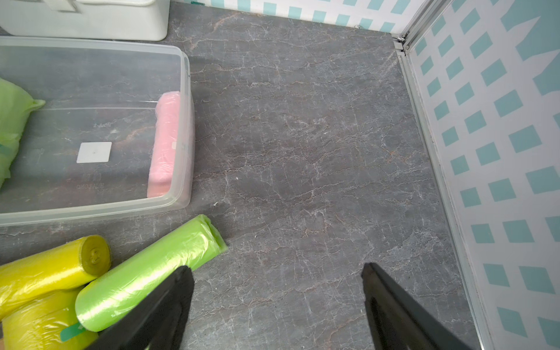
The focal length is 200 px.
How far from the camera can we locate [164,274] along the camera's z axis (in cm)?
21.9

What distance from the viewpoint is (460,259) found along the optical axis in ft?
1.077

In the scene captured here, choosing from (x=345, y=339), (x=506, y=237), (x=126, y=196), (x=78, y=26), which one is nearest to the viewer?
(x=345, y=339)

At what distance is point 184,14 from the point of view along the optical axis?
0.412 m

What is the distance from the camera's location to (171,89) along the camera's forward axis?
0.328m

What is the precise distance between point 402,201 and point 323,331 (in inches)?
8.85

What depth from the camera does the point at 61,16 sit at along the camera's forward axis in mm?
319

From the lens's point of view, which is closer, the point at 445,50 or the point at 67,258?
the point at 67,258

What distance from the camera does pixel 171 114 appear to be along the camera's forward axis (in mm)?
280

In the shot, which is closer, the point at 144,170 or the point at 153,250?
the point at 153,250

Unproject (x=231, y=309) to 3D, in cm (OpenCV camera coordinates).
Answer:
(-5.7, 16.5, 24.9)

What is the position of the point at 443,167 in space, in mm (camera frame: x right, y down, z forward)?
(361, -4, 420)

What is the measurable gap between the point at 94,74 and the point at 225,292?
0.343 metres

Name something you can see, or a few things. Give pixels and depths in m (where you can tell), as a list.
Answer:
- green roll [151, 273]: 0.216 m
- box [90, 212]

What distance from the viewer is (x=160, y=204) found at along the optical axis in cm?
19.9

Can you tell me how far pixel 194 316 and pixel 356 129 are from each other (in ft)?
1.223

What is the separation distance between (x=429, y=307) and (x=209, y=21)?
0.615m

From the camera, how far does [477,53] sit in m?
0.365
